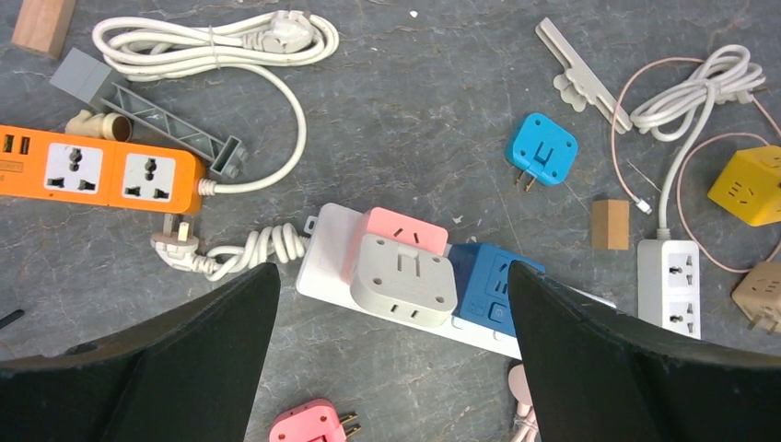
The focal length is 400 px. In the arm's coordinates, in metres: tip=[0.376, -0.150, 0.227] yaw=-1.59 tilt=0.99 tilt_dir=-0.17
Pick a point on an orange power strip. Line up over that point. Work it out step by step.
Orange power strip: at (100, 170)
Going straight down, the gripper lands at: (359, 266)
Gap right in the picture ≈ -0.178 m
Gap up in the picture ≈ 0.070 m
Picture right, in the arm's axes = (cos(yaw), sin(yaw)) = (cos(-1.59), sin(-1.59)) = (-0.019, -1.000)
Picture up, in the arm's axes = (-sin(yaw), cos(yaw)) = (1.000, -0.019)
Move = gap right * picture right + gap up * picture up = -0.178 * (-0.019, -1.000) + 0.070 * (1.000, -0.019) = (0.073, 0.177) m
Target = tip + move = (0.376, -0.150) + (0.073, 0.177) = (0.449, 0.027) m
Distance to move = sqrt(0.073^2 + 0.177^2) = 0.191 m
Lined up before the move (within 0.02 m)? 0.191 >= 0.02, so no
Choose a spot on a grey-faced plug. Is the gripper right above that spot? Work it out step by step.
Grey-faced plug: at (404, 279)
Going straight down, the gripper lands at: (359, 266)
Gap right in the picture ≈ 0.028 m
Gap up in the picture ≈ -0.007 m
Picture right, in the arm's axes = (cos(yaw), sin(yaw)) = (cos(-1.59), sin(-1.59)) = (-0.019, -1.000)
Picture up, in the arm's axes = (-sin(yaw), cos(yaw)) = (1.000, -0.019)
Move = gap right * picture right + gap up * picture up = 0.028 * (-0.019, -1.000) + (-0.007) * (1.000, -0.019) = (-0.008, -0.028) m
Target = tip + move = (0.376, -0.150) + (-0.008, -0.028) = (0.368, -0.178) m
Distance to move = sqrt((-0.008)^2 + (-0.028)^2) = 0.029 m
Lined up (within 0.02 m)? 0.029 >= 0.02, so no
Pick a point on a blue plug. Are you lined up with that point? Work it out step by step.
Blue plug: at (483, 285)
Going straight down, the gripper lands at: (359, 266)
Gap right in the picture ≈ 0.097 m
Gap up in the picture ≈ -0.015 m
Picture right, in the arm's axes = (cos(yaw), sin(yaw)) = (cos(-1.59), sin(-1.59)) = (-0.019, -1.000)
Picture up, in the arm's axes = (-sin(yaw), cos(yaw)) = (1.000, -0.019)
Move = gap right * picture right + gap up * picture up = 0.097 * (-0.019, -1.000) + (-0.015) * (1.000, -0.019) = (-0.017, -0.097) m
Target = tip + move = (0.376, -0.150) + (-0.017, -0.097) = (0.359, -0.247) m
Distance to move = sqrt((-0.017)^2 + (-0.097)^2) = 0.098 m
Lined up (within 0.02 m)? 0.098 >= 0.02, so no
